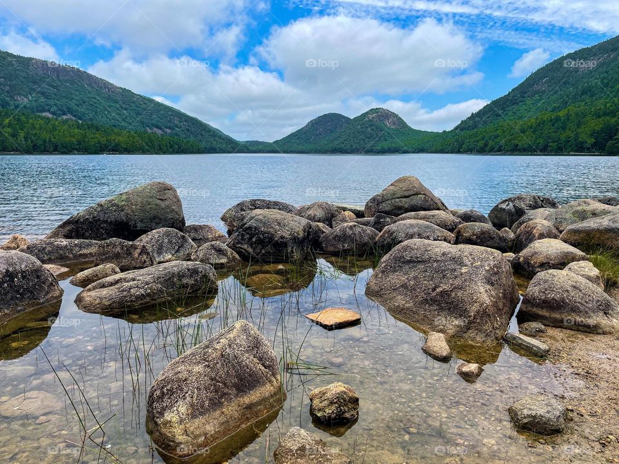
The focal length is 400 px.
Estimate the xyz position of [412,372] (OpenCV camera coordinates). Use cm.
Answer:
(162, 221, 621)

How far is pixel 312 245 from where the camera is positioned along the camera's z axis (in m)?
15.3

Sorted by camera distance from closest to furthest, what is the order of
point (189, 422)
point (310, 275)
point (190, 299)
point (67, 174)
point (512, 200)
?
point (189, 422), point (190, 299), point (310, 275), point (512, 200), point (67, 174)

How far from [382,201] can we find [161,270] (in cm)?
1246

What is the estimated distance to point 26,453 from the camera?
445 cm

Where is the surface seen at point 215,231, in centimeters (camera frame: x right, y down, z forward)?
(-396, -1, 1675)

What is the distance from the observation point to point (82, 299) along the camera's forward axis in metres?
9.12

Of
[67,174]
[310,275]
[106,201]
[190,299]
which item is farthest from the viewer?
[67,174]

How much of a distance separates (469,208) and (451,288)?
76.1ft

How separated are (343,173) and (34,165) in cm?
5791

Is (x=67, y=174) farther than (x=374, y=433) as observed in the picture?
Yes

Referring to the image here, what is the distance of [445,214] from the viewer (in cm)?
1647

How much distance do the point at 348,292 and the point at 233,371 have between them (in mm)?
5365

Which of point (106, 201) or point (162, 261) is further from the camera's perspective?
point (106, 201)

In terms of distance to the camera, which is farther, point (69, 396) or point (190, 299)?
point (190, 299)

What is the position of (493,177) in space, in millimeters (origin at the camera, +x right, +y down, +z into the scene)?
(26868, -7952, 57875)

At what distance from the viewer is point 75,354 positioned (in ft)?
22.3

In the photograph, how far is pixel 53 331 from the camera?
25.5ft

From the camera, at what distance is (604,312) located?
773 centimetres

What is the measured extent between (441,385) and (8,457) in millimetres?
5465

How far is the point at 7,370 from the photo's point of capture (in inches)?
247

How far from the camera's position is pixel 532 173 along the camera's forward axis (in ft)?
205

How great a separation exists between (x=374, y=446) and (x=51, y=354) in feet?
18.6
